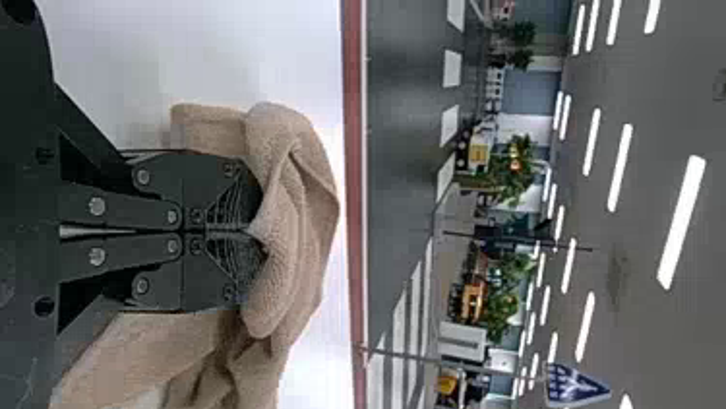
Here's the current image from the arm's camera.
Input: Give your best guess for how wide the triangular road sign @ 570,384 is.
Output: 1.5 feet
